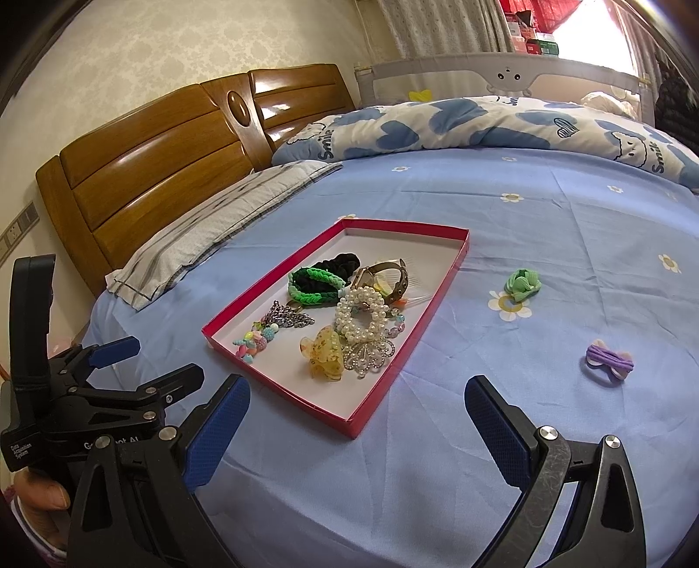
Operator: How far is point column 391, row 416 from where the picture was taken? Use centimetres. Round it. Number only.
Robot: 18
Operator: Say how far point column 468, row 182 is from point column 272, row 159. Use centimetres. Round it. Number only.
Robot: 78
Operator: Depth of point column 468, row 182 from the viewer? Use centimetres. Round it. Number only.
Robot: 51
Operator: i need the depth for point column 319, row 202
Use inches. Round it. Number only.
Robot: 24
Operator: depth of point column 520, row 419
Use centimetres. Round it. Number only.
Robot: 7
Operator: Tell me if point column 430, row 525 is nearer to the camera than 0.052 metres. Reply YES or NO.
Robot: NO.
